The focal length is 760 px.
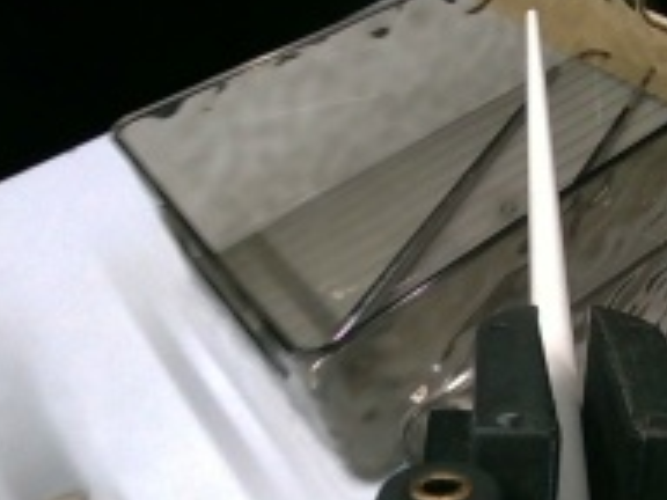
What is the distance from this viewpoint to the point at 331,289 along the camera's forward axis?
1.086 ft

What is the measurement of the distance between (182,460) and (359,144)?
0.554ft

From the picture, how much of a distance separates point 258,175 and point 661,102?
20.4 centimetres

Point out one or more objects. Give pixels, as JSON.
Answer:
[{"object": "white stick", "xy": [540, 192]}]

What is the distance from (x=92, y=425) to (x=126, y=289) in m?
0.072

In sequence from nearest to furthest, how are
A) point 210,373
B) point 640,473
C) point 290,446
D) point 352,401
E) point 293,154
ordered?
point 640,473
point 352,401
point 290,446
point 210,373
point 293,154

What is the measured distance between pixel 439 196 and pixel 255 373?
0.119 metres

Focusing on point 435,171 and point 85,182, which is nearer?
point 435,171

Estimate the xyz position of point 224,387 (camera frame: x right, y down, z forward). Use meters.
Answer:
(-0.042, 0.055, 0.309)

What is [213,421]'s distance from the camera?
0.298 meters

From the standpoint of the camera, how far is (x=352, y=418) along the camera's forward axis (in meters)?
0.230

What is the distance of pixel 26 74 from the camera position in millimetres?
551

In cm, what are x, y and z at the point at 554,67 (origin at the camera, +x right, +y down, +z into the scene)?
(12.2, -10.2, 41.3)

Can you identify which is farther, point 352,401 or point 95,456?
point 95,456

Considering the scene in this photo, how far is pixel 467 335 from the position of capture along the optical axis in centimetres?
23.8

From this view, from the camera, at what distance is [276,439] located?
0.284 m

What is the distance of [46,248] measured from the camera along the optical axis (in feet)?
1.309

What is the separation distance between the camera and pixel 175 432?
29.9 cm
